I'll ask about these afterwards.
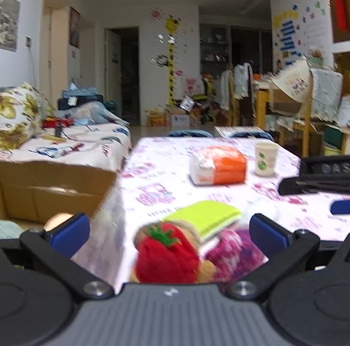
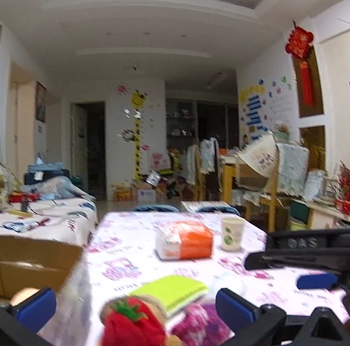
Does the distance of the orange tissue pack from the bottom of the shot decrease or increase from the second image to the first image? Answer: increase
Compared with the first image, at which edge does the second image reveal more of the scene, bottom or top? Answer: top
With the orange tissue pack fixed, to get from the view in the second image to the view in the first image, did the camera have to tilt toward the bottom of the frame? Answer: yes
